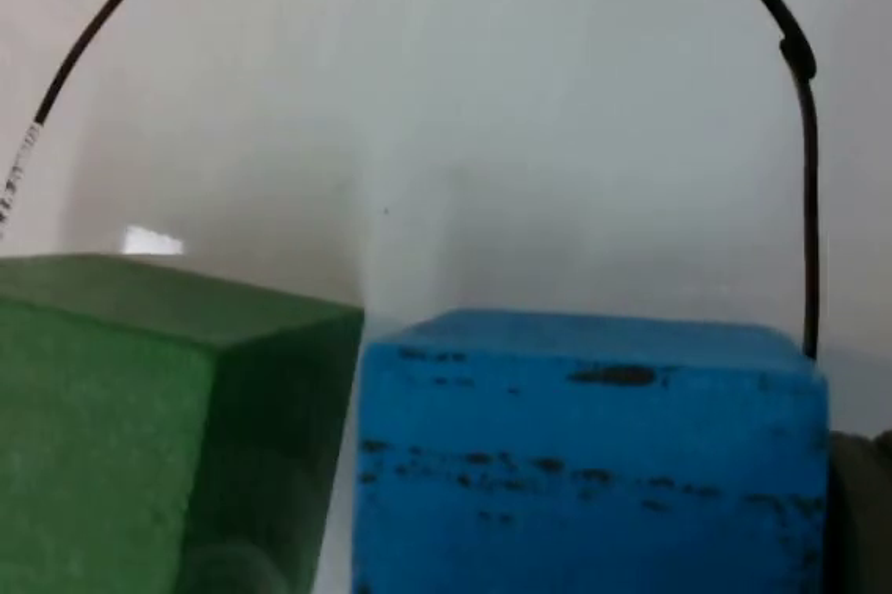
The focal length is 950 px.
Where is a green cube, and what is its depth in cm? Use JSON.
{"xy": [142, 421], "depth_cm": 11.5}
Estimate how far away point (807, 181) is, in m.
0.151
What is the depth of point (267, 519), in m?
0.136
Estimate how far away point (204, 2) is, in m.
0.171
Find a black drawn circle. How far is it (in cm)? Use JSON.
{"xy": [807, 201], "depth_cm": 15.1}
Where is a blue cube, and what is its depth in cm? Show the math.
Pixel: (589, 461)
Edge pixels: (357, 451), (826, 451)
Apparent size = 826 − 357 = 469 px
True size ≈ 5.0 cm
Depth = focal length × true size ÷ apparent size = 950 × 5.0 ÷ 469 = 10.1 cm
